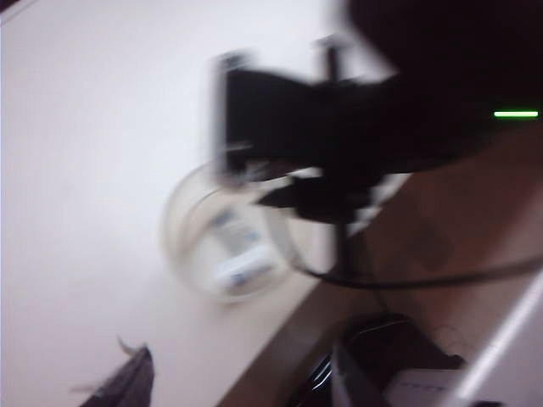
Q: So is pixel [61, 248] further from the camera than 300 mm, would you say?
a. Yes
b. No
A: a.
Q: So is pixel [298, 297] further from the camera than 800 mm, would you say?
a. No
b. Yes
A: a.
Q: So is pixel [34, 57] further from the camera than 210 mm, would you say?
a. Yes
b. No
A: a.
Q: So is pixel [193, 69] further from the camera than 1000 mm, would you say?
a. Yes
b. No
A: b.
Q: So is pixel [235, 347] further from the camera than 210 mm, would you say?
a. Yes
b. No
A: a.
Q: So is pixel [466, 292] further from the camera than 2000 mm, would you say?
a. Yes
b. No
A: b.
